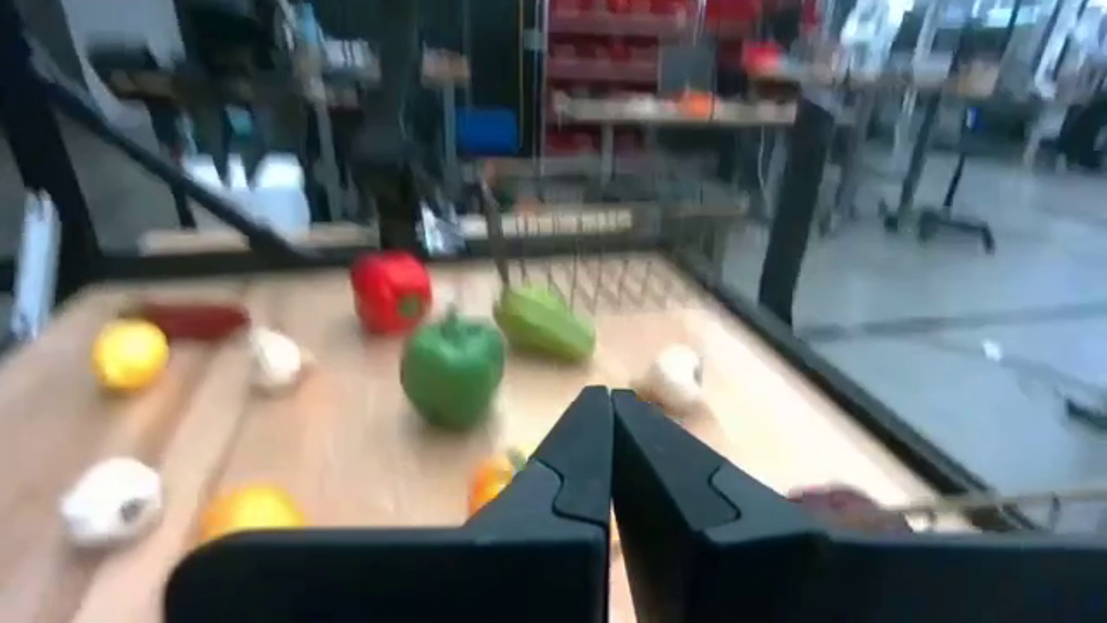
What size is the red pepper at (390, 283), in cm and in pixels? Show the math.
Real size: about 8.1 cm
Edges: (386, 251), (397, 330)
Size in the image = sqrt((397 - 386)^2 + (330 - 251)^2) = 80 px
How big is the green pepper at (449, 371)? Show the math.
Real size: about 8.5 cm
Edges: (433, 425), (466, 321)
Size in the image = sqrt((466 - 433)^2 + (425 - 321)^2) = 109 px
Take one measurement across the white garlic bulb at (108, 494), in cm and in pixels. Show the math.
Real size: about 4.9 cm
Edges: (98, 462), (125, 541)
Size in the image = sqrt((125 - 98)^2 + (541 - 462)^2) = 83 px
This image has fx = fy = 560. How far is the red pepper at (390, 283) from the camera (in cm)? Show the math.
Depth = focal length * real size / size in the image = 560 * 8.1 / 80 = 56.7 cm
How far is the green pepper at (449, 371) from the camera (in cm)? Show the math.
Depth = focal length * real size / size in the image = 560 * 8.5 / 109 = 43.7 cm
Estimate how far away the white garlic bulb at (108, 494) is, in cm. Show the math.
Depth = focal length * real size / size in the image = 560 * 4.9 / 83 = 33.1 cm
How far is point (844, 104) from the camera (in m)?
3.52
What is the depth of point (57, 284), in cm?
62.1
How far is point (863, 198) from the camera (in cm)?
403.5
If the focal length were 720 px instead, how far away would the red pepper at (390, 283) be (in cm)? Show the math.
Depth = focal length * real size / size in the image = 720 * 8.1 / 80 = 72.9 cm
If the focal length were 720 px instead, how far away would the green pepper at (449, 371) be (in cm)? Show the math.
Depth = focal length * real size / size in the image = 720 * 8.5 / 109 = 56.1 cm
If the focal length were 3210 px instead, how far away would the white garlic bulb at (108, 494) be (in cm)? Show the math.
Depth = focal length * real size / size in the image = 3210 * 4.9 / 83 = 189.5 cm
